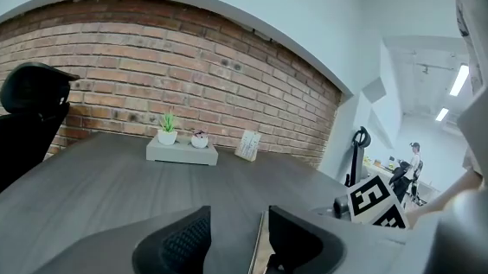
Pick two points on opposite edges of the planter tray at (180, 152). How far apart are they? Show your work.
Actual span ~ 23.5 cm
Opposite edges: (146, 147), (216, 152)
Span in the image = sqrt((216 - 146)**2 + (152 - 147)**2) = 70 px
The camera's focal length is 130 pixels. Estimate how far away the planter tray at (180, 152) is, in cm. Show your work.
Distance = focal length * actual span / span in the image = 130 * 23.5 / 70 = 43.6 cm
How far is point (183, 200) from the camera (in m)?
0.262
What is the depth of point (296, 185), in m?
0.477
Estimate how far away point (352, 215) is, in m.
0.129
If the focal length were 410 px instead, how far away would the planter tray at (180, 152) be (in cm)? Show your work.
Distance = focal length * actual span / span in the image = 410 * 23.5 / 70 = 137.6 cm
